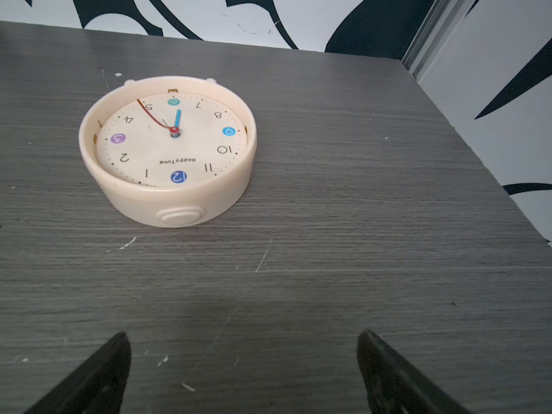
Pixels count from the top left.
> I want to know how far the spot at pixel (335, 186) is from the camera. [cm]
It's roughly 20.7 cm from the lens.
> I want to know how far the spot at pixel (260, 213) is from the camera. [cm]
It's roughly 17.7 cm from the lens.
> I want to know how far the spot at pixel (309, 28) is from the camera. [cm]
It's roughly 36.4 cm from the lens.
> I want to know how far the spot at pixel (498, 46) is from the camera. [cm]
It's roughly 31.2 cm from the lens.
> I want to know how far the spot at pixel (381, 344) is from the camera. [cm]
It's roughly 8.2 cm from the lens.
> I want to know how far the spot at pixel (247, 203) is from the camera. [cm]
It's roughly 18.0 cm from the lens.
